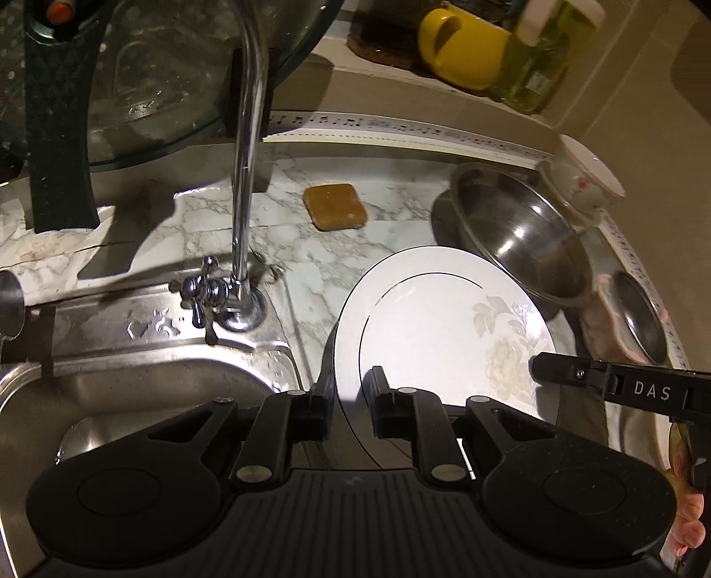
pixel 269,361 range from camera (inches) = 9.3
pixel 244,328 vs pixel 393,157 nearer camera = pixel 244,328
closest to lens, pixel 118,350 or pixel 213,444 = pixel 213,444
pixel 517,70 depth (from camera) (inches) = 10.9
